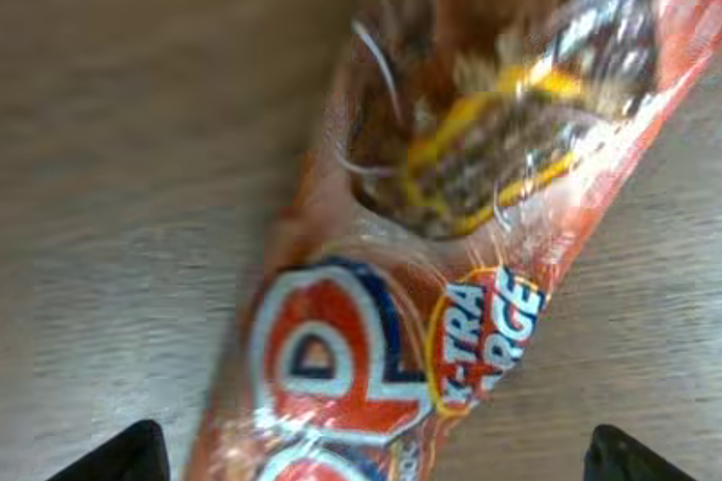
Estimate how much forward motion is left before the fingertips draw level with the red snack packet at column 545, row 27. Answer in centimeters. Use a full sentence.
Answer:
The forward distance from the fingertips along the gripper's pointing direction to the red snack packet at column 545, row 27 is 1.5cm.
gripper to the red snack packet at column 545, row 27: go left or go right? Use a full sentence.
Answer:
To grasp the red snack packet at column 545, row 27, the jaws have to slide right.
